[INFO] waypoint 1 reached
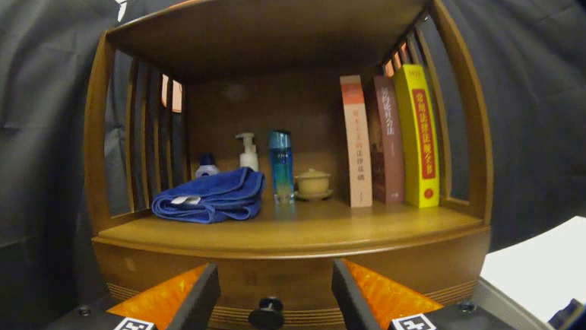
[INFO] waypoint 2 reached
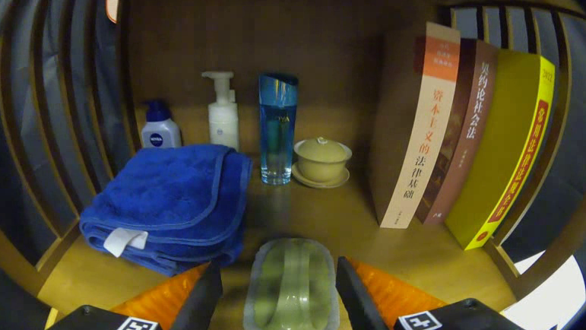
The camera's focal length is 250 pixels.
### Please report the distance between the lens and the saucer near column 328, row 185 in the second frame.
381 millimetres

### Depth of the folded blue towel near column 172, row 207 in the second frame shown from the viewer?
225 millimetres

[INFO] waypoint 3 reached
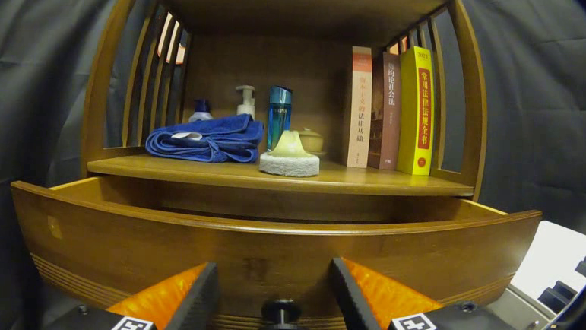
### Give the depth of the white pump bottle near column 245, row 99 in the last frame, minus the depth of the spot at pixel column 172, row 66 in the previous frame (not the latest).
256 millimetres

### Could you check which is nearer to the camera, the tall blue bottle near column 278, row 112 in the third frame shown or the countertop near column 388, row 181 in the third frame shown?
The countertop

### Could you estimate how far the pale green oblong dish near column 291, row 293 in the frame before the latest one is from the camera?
155 millimetres

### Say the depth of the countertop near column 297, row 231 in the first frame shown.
338 millimetres

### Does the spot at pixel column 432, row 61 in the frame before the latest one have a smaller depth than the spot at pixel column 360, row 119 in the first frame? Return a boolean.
True

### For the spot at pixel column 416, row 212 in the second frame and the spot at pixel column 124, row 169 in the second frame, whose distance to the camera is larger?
The spot at pixel column 416, row 212 in the second frame

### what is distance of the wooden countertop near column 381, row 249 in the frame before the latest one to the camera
272 millimetres

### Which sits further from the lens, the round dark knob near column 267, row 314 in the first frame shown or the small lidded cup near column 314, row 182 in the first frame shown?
The small lidded cup

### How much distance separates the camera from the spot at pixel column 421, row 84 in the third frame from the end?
389 millimetres

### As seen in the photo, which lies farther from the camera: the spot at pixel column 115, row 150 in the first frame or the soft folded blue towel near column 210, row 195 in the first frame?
The spot at pixel column 115, row 150 in the first frame

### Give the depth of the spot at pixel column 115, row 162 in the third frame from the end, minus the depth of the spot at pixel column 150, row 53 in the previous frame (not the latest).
580 millimetres

